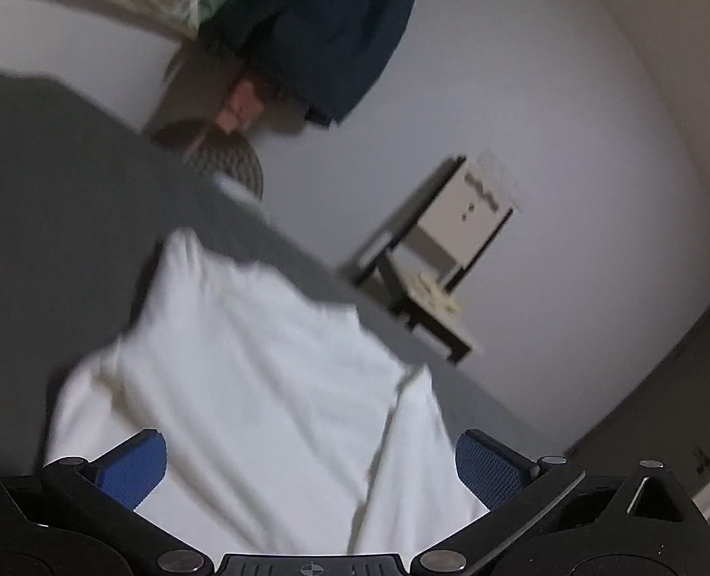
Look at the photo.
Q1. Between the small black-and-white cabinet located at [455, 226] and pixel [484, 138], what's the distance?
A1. 0.40 m

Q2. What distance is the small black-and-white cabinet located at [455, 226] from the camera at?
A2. 1.89 m

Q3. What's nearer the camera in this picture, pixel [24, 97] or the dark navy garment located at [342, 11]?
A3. pixel [24, 97]

